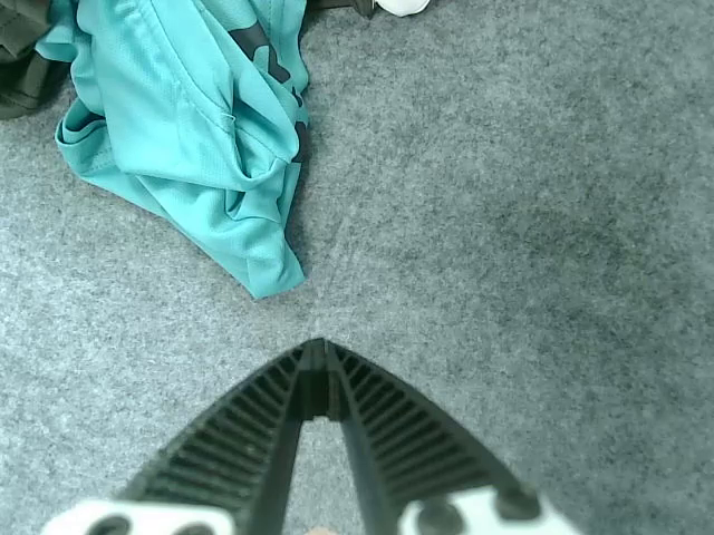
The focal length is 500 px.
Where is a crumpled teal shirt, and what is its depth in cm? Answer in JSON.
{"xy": [190, 135], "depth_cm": 23.4}
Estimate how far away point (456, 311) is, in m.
0.268
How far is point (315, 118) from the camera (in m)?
0.270
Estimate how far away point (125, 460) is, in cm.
27.6
